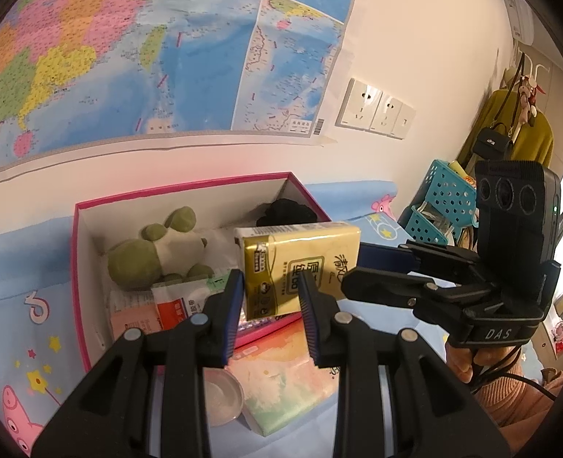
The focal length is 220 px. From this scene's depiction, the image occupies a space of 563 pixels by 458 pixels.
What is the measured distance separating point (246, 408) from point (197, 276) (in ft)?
0.48

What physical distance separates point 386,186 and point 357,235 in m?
0.47

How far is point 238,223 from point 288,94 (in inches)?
7.77

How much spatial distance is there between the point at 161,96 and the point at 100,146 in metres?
0.09

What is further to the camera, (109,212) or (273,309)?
(109,212)

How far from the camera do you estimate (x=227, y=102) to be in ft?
0.74

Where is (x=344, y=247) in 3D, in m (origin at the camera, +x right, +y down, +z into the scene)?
(0.037, 0.011, 0.127)

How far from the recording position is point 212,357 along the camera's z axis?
0.07m

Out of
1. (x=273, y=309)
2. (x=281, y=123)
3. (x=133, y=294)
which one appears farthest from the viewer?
(x=281, y=123)

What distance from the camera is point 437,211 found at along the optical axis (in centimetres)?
70.0

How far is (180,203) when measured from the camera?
24.1 centimetres

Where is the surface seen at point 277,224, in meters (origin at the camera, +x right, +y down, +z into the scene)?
(-0.005, -0.006, 0.288)

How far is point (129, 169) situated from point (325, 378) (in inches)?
12.06

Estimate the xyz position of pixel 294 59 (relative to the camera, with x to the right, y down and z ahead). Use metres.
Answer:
(0.019, -0.208, 0.219)

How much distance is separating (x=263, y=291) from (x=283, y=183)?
22.0 centimetres

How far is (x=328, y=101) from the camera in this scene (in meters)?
0.29

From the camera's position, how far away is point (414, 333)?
2.60 inches

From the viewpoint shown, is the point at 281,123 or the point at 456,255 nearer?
the point at 456,255

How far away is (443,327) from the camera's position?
0.08m

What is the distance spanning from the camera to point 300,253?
0.12 meters

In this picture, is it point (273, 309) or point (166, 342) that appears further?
point (273, 309)

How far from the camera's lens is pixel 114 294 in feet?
0.62

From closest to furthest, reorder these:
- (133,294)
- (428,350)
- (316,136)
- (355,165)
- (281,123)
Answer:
1. (428,350)
2. (133,294)
3. (281,123)
4. (316,136)
5. (355,165)
